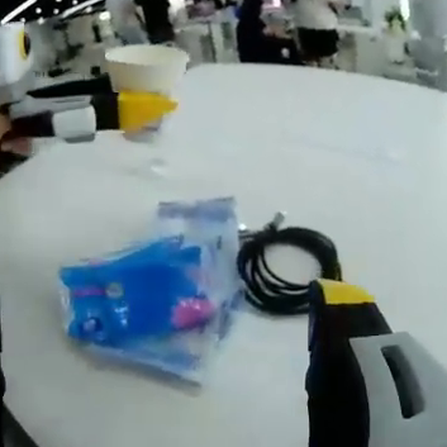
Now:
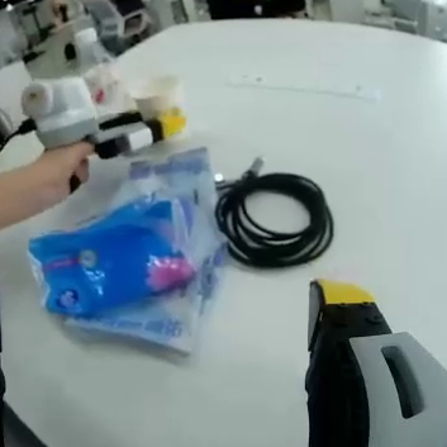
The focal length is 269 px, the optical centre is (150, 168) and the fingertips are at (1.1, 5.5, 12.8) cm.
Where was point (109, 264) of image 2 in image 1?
[135, 297]
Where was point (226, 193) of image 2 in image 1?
[247, 242]
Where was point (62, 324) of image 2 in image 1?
[82, 349]
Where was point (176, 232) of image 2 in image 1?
[203, 276]
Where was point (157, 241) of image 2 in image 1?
[184, 282]
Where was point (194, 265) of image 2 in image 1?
[214, 307]
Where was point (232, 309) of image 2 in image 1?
[245, 349]
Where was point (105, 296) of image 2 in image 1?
[128, 328]
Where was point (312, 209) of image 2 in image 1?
[324, 264]
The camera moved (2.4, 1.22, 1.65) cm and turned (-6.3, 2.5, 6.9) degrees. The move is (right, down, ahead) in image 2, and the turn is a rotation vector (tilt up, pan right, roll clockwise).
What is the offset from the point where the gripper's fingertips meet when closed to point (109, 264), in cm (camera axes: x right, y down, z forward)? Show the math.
Same point in image 1: (135, 297)
Lens distortion: too large to triangulate
Depth by eye ≈ 21.0 cm
Right of the camera ≈ -3.4 cm
Down from the camera ≈ 7.9 cm
From the fingertips = (right, down, depth) − fingertips = (-3.4, 7.9, 21.0) − (1.1, 5.5, 12.8) = (-4.5, 2.4, 8.2) cm
Between the fingers? no
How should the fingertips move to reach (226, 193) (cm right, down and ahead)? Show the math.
Same point in image 1: (247, 242)
Lens distortion: too large to triangulate
Depth by eye ≈ 25.9 cm
Right of the camera ≈ 7.5 cm
Down from the camera ≈ 2.4 cm
From the fingertips = (right, down, depth) − fingertips = (7.5, 2.4, 25.9) − (1.1, 5.5, 12.8) = (6.4, -3.1, 13.1) cm
Between the fingers? no
